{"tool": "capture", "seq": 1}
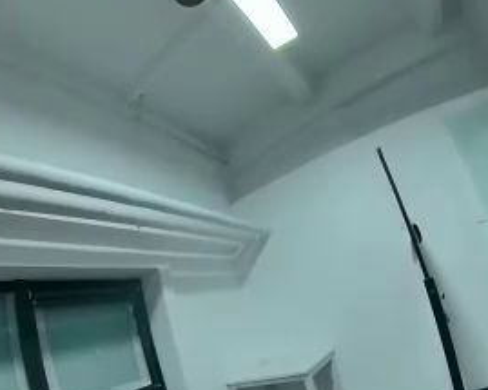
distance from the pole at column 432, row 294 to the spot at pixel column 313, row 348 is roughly 1.78 m
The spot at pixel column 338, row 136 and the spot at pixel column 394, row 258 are 1.35 m apart.
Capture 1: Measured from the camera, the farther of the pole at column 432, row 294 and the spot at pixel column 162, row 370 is the spot at pixel column 162, row 370.
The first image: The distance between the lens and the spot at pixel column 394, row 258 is 2.00 m.
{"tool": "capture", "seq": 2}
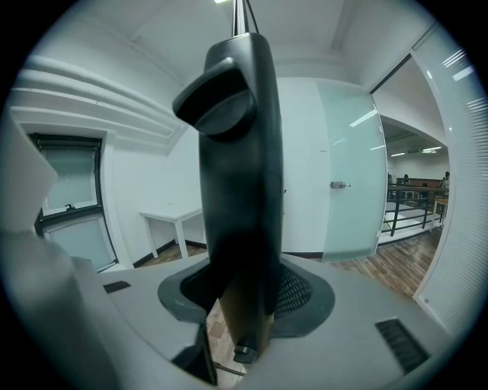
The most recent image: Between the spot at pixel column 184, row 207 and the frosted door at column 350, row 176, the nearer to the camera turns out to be the frosted door at column 350, row 176.
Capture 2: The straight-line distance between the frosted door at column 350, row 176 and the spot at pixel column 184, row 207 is 2.22 m.
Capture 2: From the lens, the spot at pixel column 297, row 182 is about 1.29 m away.
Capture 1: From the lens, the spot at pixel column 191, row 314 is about 2.19 m away.
